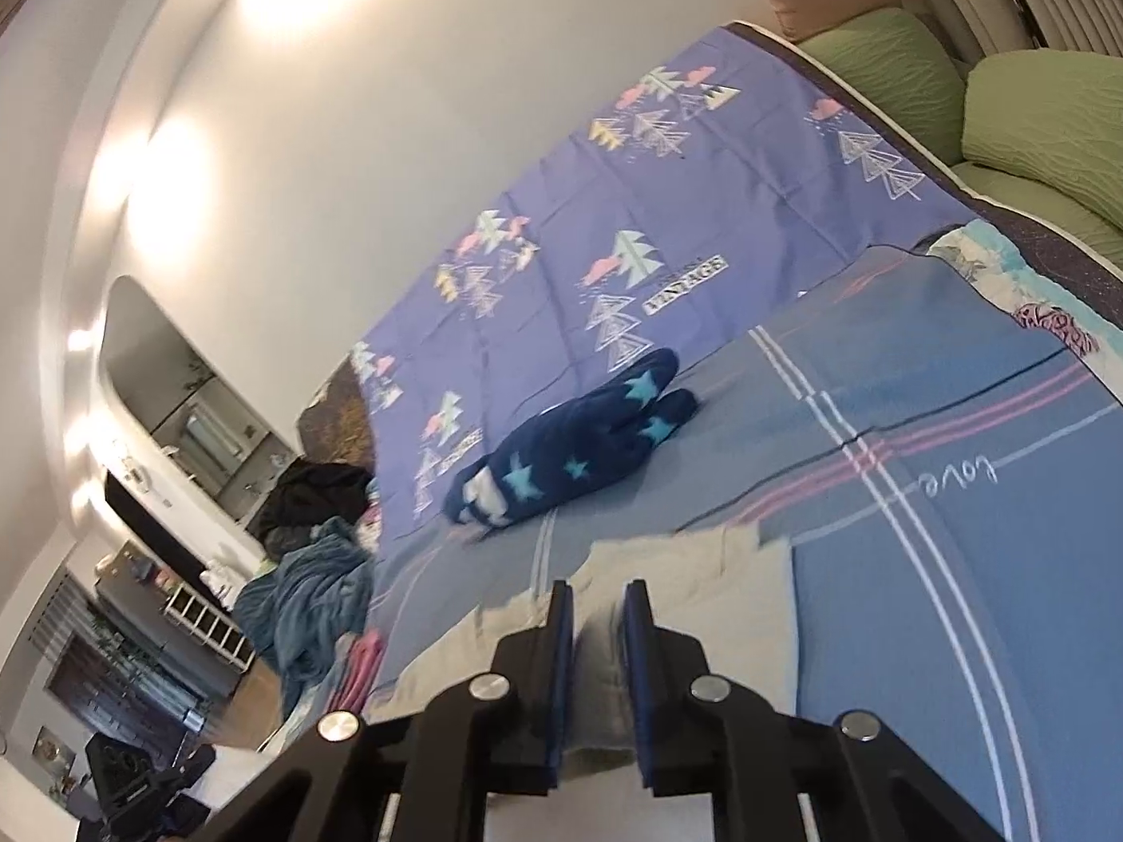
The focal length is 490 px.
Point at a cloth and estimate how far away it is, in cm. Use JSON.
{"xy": [589, 441], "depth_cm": 48.2}
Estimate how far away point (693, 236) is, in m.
0.854
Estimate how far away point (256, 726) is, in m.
2.506
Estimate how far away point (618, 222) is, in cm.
95.7
